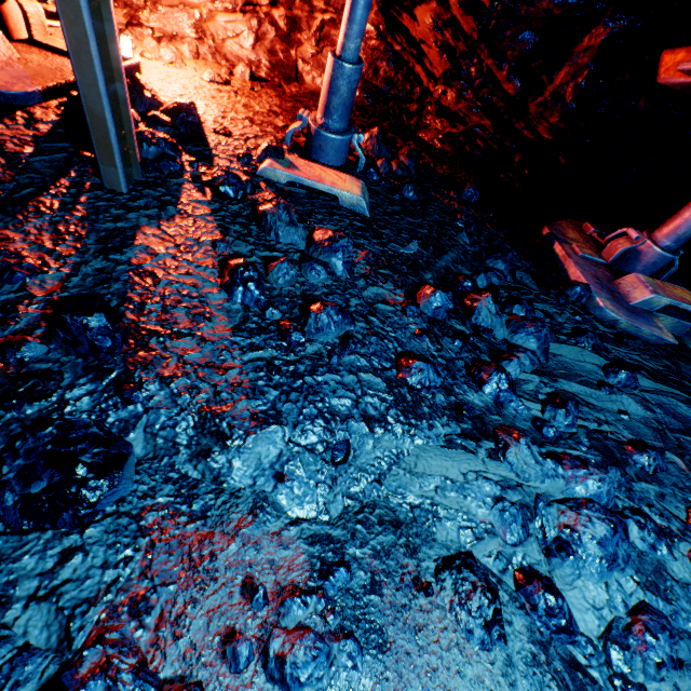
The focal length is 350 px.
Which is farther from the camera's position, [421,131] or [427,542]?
[421,131]

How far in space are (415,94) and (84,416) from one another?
505 centimetres

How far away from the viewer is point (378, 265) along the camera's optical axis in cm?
225

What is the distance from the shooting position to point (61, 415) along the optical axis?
3.81ft

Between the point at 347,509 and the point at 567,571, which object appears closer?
the point at 347,509

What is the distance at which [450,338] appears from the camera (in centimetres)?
211

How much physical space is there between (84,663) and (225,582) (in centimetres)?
33

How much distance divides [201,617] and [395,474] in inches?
32.4

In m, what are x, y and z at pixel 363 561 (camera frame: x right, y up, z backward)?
(0.06, -0.74, -1.19)

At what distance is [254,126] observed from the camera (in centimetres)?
301

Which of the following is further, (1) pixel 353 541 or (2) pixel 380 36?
(2) pixel 380 36

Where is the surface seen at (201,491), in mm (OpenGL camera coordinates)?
(-493, -501, -1183)

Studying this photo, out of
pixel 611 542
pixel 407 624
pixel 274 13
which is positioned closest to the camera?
pixel 407 624

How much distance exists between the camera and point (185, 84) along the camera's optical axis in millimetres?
3291

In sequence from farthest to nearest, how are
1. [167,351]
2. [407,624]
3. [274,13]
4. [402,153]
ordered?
[274,13], [402,153], [167,351], [407,624]

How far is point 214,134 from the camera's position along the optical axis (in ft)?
8.77

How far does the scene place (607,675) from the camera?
48.9 inches

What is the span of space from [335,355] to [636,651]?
160cm

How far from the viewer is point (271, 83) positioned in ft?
13.7

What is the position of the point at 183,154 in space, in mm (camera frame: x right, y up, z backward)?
(-1089, 1278, -2316)

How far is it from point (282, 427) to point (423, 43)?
5.03 m

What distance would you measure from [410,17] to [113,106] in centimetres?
397

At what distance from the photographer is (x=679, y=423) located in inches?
91.4
